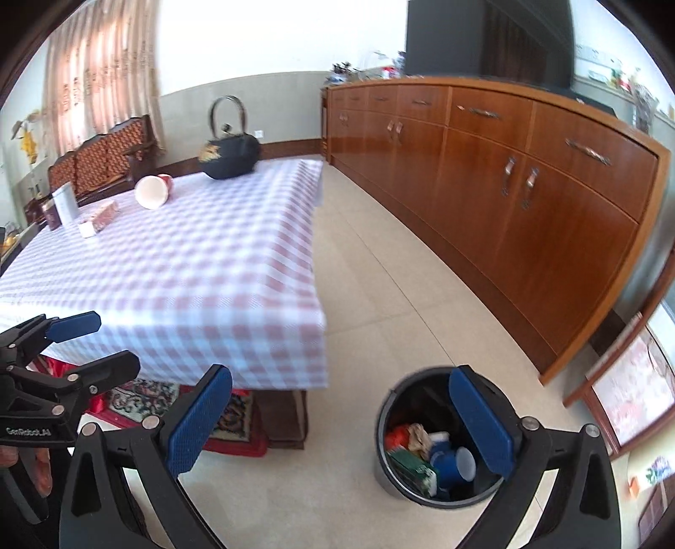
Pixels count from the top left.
[request] Could you tell me how far apart the surface at (377, 123) and the surface at (164, 202) really are?
A. 275.9 cm
B. 127.2 cm
[reply] B
[request] Between the surface at (339, 115) and the surface at (201, 337), how far is it?
A. 209.0 cm
B. 336.3 cm
[reply] A
[request] Taking depth into account, what's the distance between the surface at (309, 384) and the surface at (289, 511)?
A. 37.9 cm
B. 25.0 cm
[reply] A
[request] distance from camera to the surface at (309, 384)?
A. 16.3 cm
B. 27.9 cm
C. 9.5 cm
D. 5.5 cm
[reply] B
[request] How far is the surface at (339, 115) from where the picture was taken?
A. 341.3 cm
B. 171.9 cm
[reply] B
[request] How far into the scene is the surface at (289, 511), counting from the camera?
A. 38.9 cm
B. 66.4 cm
[reply] A
